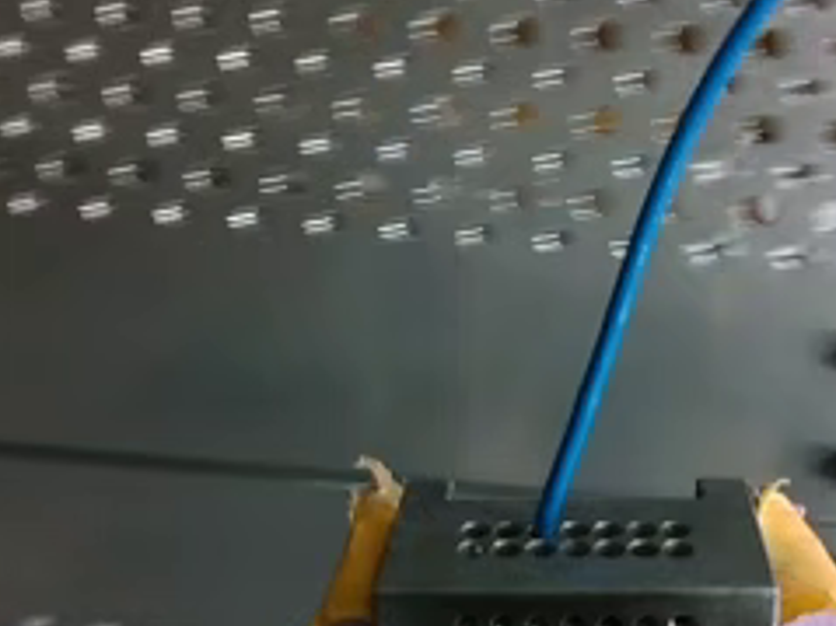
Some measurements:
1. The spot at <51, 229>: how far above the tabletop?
0.000 meters
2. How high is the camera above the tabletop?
0.268 meters
